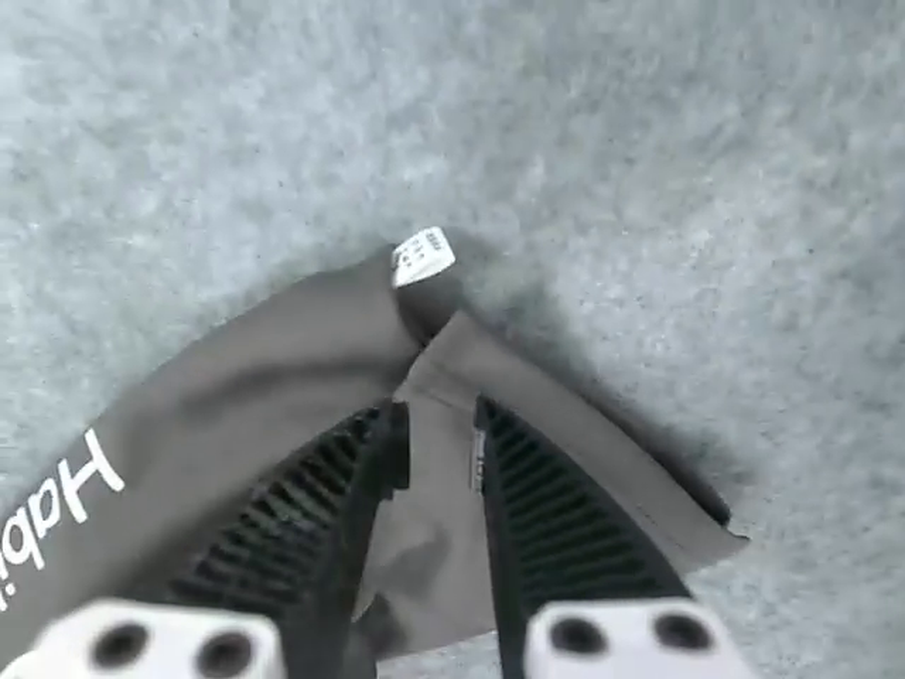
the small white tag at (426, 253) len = 1.5 cm
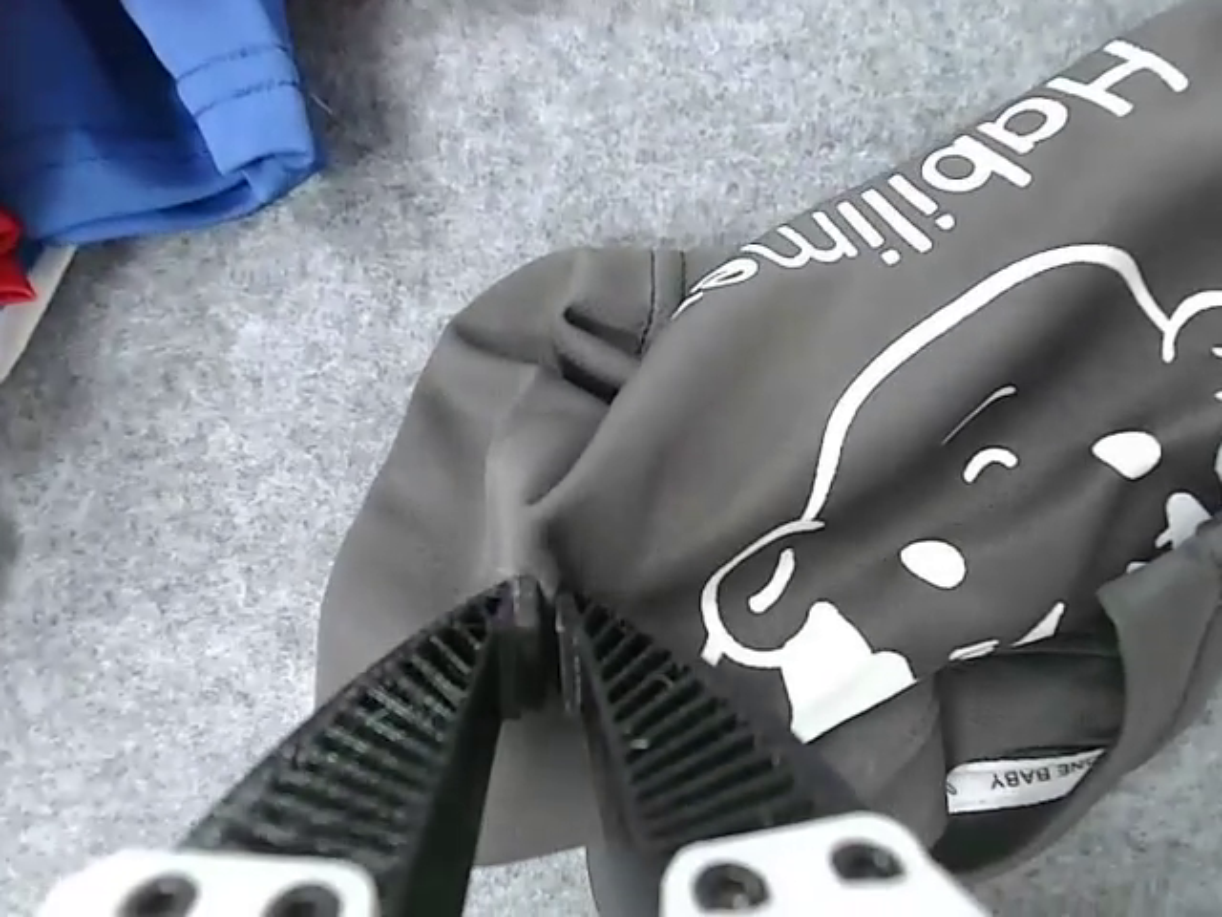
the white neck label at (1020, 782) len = 2.6 cm
